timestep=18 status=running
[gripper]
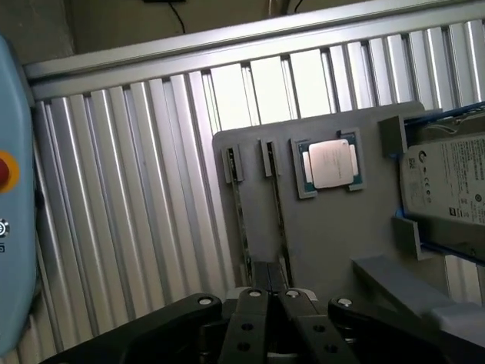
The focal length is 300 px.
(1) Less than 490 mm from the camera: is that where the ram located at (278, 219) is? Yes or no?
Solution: yes
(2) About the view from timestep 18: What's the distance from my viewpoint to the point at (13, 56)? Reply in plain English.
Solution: Estimated at 271 mm.
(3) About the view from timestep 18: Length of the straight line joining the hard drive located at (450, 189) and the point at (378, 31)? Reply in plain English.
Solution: Close to 173 mm.
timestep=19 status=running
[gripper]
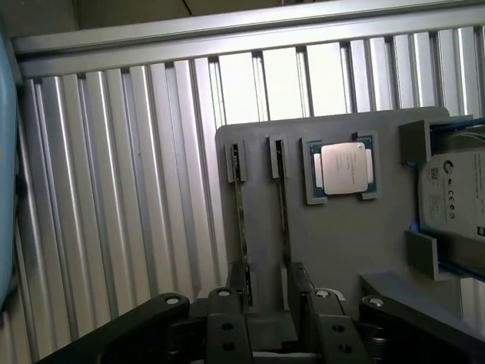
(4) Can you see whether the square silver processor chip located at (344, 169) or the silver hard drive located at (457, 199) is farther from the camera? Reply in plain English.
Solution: The farther one is the square silver processor chip.
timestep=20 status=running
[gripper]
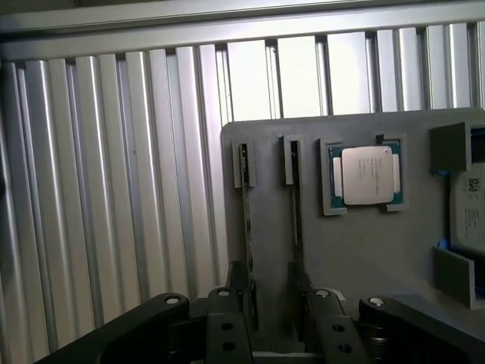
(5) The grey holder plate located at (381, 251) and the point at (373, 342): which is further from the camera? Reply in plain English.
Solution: The grey holder plate located at (381, 251) is further away.
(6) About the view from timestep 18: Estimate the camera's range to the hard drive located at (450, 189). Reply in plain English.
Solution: Somewhere near 221 mm.
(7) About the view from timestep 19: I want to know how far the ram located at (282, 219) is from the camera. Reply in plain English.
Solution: 265 mm, roughly.
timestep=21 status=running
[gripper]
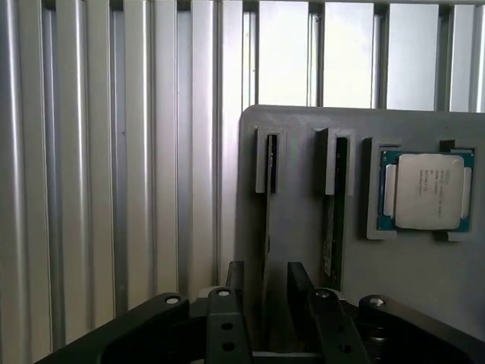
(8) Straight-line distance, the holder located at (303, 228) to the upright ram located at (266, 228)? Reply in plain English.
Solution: They're about 23 mm apart.
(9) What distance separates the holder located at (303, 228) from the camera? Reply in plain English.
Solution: Roughly 181 mm from the viewpoint.
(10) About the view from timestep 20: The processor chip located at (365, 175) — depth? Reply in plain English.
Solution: Roughly 221 mm from the viewpoint.
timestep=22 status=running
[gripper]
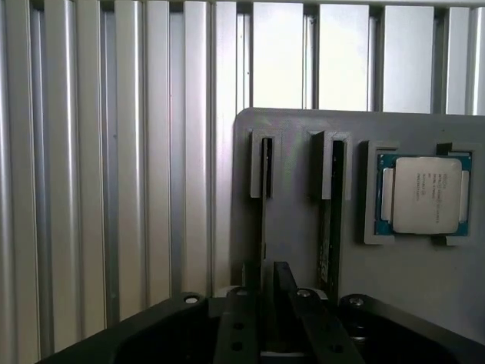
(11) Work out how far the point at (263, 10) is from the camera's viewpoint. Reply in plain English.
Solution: Estimated at 180 mm.
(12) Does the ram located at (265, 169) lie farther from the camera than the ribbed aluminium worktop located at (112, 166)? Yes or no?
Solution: no
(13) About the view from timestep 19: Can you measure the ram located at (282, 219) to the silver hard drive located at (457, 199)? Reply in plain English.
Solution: Best guess: 131 mm.
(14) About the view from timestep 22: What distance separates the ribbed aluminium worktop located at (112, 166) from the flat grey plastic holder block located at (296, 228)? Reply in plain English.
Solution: Estimated: 116 mm.
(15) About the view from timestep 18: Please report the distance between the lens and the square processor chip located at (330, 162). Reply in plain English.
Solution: Depth: 279 mm.
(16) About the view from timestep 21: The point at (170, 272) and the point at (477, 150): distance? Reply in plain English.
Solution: 195 mm
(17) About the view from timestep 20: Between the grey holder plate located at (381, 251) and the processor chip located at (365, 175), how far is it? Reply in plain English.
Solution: The distance is about 64 mm.
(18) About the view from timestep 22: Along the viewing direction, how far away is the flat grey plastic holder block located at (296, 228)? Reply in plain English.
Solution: The flat grey plastic holder block located at (296, 228) sits about 177 mm away.
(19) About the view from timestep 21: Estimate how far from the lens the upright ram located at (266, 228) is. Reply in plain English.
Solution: The depth is 177 mm.
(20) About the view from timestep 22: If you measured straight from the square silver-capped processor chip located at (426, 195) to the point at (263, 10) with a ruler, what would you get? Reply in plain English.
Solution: It comes to 141 mm.
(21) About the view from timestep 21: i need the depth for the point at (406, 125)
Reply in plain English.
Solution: 180 mm or so.
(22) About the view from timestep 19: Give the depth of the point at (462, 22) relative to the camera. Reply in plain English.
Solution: It's 273 mm away.
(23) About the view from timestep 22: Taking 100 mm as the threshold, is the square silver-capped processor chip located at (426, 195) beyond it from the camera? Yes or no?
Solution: yes
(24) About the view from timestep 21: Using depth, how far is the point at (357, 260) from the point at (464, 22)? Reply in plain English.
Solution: 161 mm
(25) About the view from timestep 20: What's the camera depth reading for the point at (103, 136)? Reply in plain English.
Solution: Somewhere near 244 mm.
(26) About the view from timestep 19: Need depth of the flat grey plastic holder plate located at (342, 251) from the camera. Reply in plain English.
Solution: Its depth is about 269 mm.
